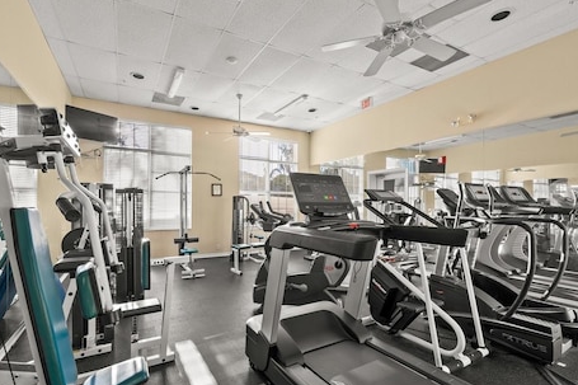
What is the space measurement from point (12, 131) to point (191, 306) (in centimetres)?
250

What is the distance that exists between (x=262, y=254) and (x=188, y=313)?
411 cm

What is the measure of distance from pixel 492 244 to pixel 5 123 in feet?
16.2

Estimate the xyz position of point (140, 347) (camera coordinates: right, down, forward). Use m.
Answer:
(-1.16, 1.20, 2.29)

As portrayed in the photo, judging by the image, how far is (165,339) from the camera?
2316 millimetres

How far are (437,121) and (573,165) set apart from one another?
1.90 metres

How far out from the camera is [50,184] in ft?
12.6

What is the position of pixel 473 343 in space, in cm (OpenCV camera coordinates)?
(157, 131, 270)

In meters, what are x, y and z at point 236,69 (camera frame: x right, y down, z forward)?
(-0.84, -1.92, 4.88)

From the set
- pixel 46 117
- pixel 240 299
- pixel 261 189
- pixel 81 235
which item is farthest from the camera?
pixel 261 189

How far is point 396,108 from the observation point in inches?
242

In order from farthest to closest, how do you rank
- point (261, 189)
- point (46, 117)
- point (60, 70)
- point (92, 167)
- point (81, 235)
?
point (261, 189) > point (92, 167) > point (60, 70) > point (81, 235) > point (46, 117)

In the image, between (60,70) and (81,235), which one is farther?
(60,70)

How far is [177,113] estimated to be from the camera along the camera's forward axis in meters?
6.95

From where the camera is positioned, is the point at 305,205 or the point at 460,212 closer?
the point at 305,205

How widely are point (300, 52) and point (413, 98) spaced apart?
8.35 ft

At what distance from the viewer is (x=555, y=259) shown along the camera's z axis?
4.18 metres

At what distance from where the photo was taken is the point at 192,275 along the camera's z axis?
5043 millimetres

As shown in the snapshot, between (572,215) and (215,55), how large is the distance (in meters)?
4.79

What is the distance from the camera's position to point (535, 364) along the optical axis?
2.46 metres

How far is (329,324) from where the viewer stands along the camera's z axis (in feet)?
7.91

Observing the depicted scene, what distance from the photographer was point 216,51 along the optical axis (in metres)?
4.33

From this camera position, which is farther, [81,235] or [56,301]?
[81,235]
